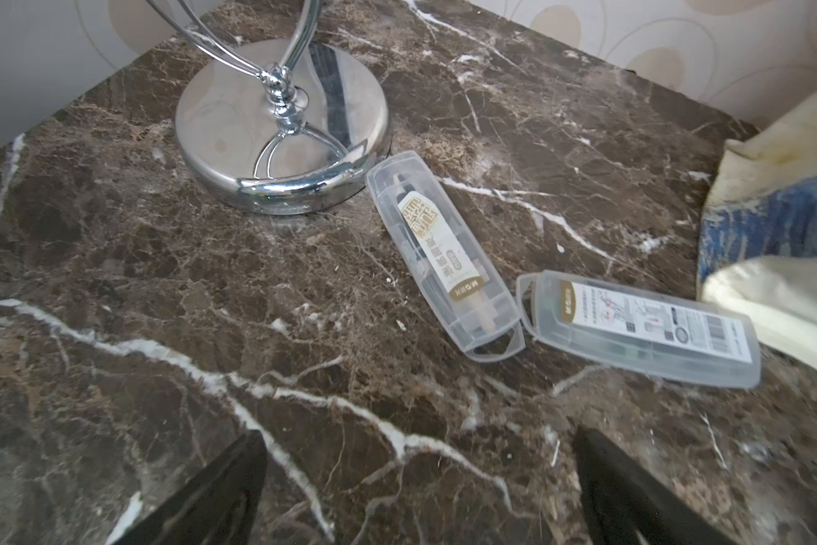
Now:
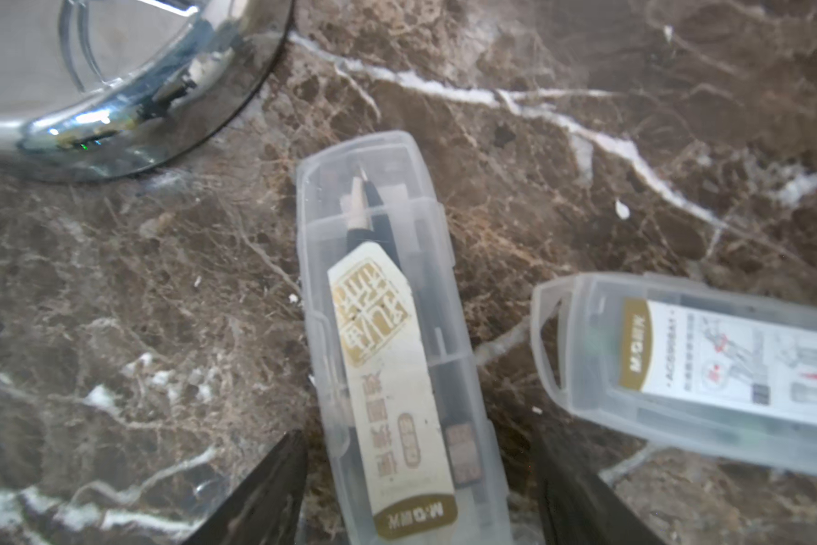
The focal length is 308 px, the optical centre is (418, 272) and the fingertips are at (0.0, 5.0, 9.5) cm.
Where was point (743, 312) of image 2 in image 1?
[618, 289]
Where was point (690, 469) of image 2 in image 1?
[609, 383]
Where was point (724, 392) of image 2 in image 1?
[613, 325]
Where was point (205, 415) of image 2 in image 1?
[338, 337]
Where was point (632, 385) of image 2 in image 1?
[567, 319]
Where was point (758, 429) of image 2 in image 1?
[632, 344]
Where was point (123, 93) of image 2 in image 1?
[298, 180]
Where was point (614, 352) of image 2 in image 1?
[557, 305]
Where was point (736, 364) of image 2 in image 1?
[617, 312]
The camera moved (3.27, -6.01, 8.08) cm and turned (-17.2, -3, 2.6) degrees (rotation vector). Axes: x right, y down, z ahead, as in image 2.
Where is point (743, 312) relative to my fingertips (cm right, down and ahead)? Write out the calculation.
Same point in image 1: (618, 289)
Lens distortion: small
With the camera's turn undone = (618, 289) rotated by (17.2, 3, -2.6) degrees = (648, 183)
Shift in y = 183 - 312 = -129 px
Pixels from centre = 183 - 272 = -89 px
Depth = (focal length * move down - pixels from centre * move ahead) / shift = (308 * (-6.01) - (-89) * 8.08) / (-129) = (-1851.08 - (-719.12)) / (-129) = -1131.96 / (-129) = 8.8 cm
Right of the camera = (x - centre x) * depth / focal length = (743 - 418) * 8.8 / 308 = 9.3 cm
Down from the camera = (y - centre y) * depth / focal length = (312 - 272) * 8.8 / 308 = 1.1 cm
From the fingertips = (right, down, depth) - fingertips = (9.3, 1.1, 8.8) - (0.0, 5.0, 9.5) = (9.3, -3.9, -0.7) cm
Between the fingers? no
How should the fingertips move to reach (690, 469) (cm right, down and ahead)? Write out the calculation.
Same point in image 1: (609, 383)
Lens distortion: small
With the camera's turn undone = (609, 383) rotated by (17.2, 3, -2.6) degrees = (623, 279)
Shift in y = 279 - 469 = -190 px
Pixels from centre = 279 - 272 = 7 px
Depth = (focal length * move down - pixels from centre * move ahead) / shift = (308 * (-6.01) - 7 * 8.08) / (-190) = (-1851.08 - 56.56) / (-190) = -1907.64 / (-190) = 10.0 cm
Right of the camera ≈ 8.9 cm
Down from the camera ≈ 6.0 cm
From the fingertips = (right, down, depth) - fingertips = (8.9, 6.0, 10.0) - (0.0, 5.0, 9.5) = (8.9, 1.0, 0.5) cm
Between the fingers? no
